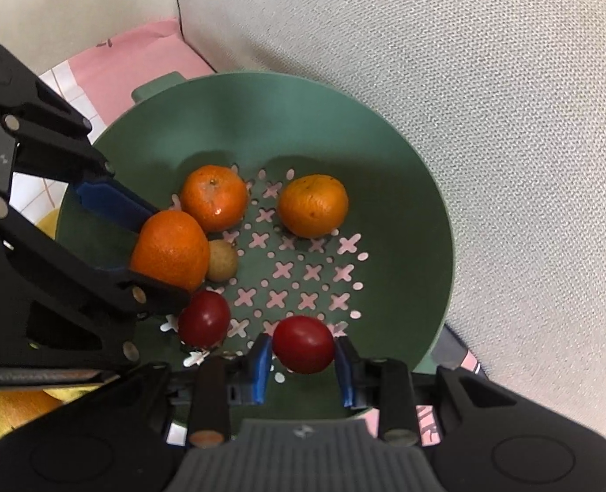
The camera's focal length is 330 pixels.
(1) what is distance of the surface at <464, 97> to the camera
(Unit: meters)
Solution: 0.168 m.
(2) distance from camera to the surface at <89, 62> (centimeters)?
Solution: 28.0 cm.
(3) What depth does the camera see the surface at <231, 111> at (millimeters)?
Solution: 200 mm.
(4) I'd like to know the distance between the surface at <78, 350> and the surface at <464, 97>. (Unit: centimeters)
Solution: 22.0 cm.
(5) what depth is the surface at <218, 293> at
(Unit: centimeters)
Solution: 18.9 cm.
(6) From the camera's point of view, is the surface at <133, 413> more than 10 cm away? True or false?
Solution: False.
